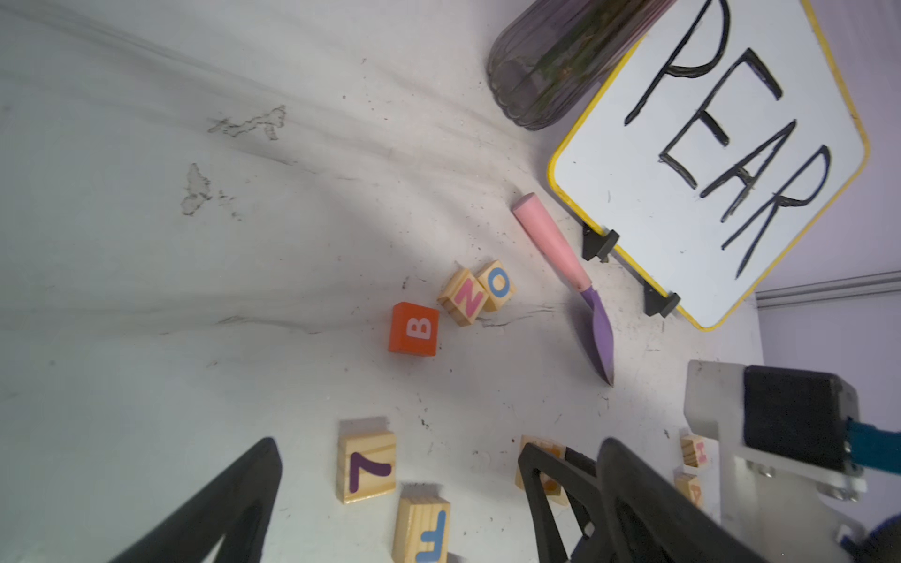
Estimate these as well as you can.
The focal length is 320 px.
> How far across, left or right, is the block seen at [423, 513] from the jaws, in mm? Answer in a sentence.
The lateral move that lines the hand up with the block seen at [423, 513] is 11 mm left.
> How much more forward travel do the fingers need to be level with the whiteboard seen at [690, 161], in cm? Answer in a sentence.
Ignoring sideways offset, the whiteboard seen at [690, 161] is ahead of the fingertips along the gripper's axis by 29.9 cm.
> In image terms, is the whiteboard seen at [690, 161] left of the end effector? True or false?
false
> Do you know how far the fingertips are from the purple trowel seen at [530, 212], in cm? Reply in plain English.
Straight-line range from the fingertips to the purple trowel seen at [530, 212]: 24.2 cm.
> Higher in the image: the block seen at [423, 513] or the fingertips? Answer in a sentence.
In the image, the fingertips appear higher than the block seen at [423, 513].
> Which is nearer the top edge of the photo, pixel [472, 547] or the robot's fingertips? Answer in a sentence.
The robot's fingertips are nearer the top of the photo than pixel [472, 547].
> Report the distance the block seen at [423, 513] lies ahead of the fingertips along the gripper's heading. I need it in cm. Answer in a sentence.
To be level with the block seen at [423, 513], the gripper must still advance 4.6 cm.
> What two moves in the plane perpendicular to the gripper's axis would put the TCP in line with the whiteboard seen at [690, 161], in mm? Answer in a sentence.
It's 271 mm right and 39 mm up in the gripper's frame.
